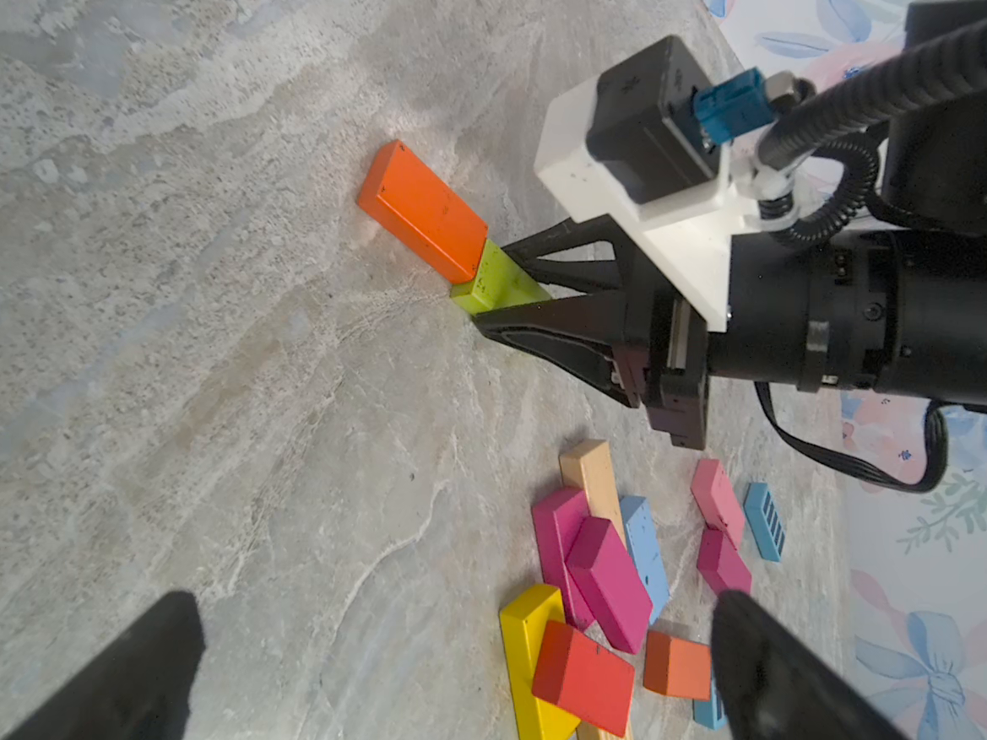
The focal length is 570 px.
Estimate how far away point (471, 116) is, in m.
0.294
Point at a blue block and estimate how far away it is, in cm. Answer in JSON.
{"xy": [636, 511], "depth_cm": 33.2}
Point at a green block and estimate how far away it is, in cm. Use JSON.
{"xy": [501, 287], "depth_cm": 27.1}
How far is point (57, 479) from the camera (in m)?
0.154
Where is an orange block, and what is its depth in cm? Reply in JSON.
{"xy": [405, 195], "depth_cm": 23.5}
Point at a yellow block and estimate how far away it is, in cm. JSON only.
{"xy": [546, 726], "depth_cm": 25.2}
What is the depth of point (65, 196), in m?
0.164
